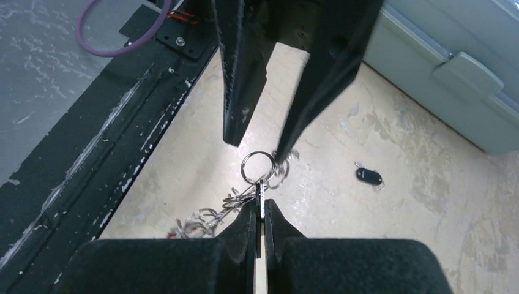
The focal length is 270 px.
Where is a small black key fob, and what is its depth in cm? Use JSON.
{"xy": [370, 177], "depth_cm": 43.9}
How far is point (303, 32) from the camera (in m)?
0.159
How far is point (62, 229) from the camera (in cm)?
29.3
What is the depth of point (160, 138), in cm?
36.1
